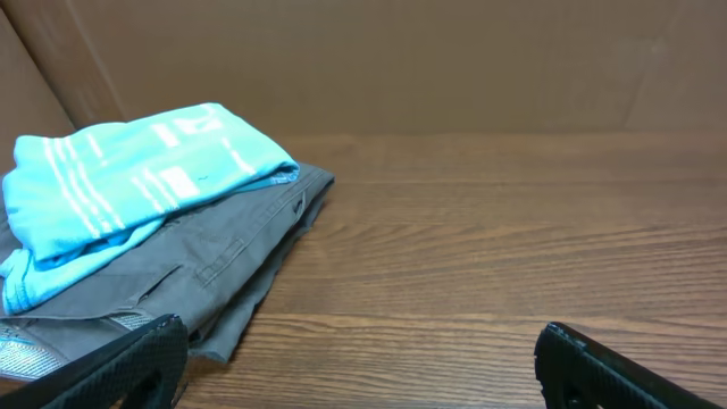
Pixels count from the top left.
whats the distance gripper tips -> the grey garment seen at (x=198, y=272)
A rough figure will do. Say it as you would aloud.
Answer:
Eight inches.
